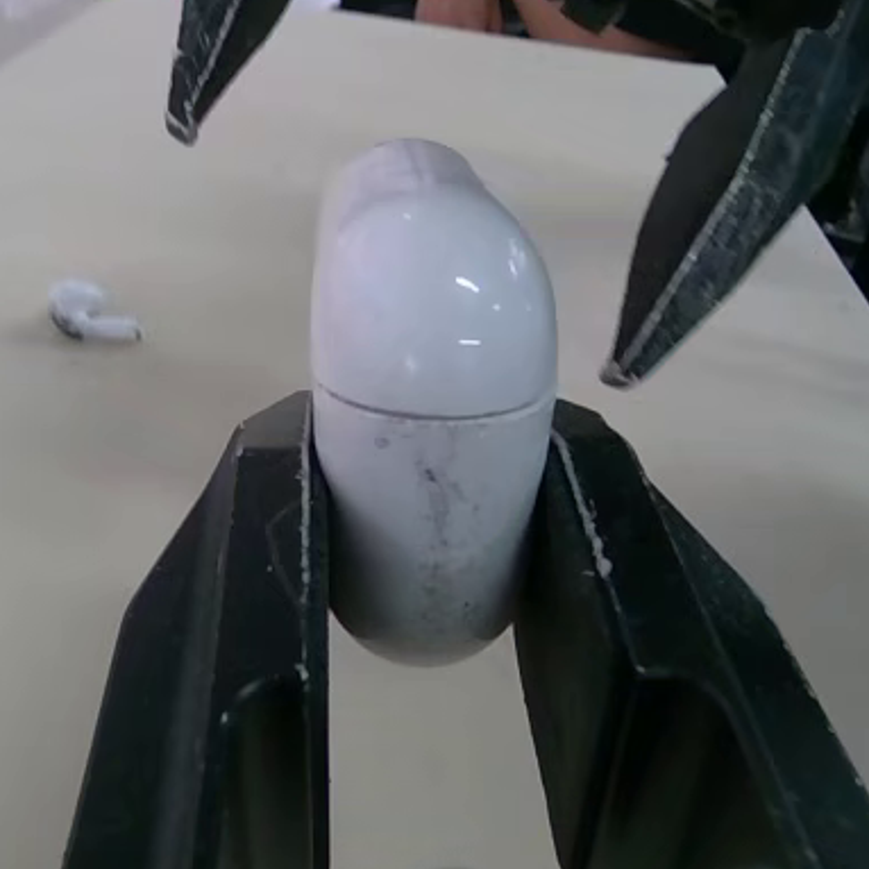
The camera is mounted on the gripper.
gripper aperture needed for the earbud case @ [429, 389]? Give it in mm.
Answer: approx. 19 mm
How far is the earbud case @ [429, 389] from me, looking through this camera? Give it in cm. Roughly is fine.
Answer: approx. 7 cm
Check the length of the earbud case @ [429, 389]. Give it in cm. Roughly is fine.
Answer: approx. 5 cm
